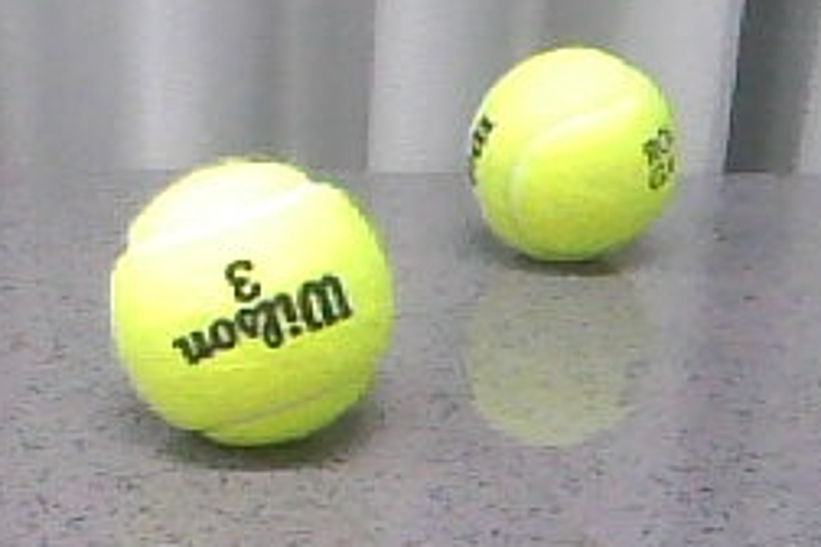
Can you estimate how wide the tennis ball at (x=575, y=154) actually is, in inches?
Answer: 2.4in
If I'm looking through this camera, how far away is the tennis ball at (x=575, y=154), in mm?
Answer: 466mm
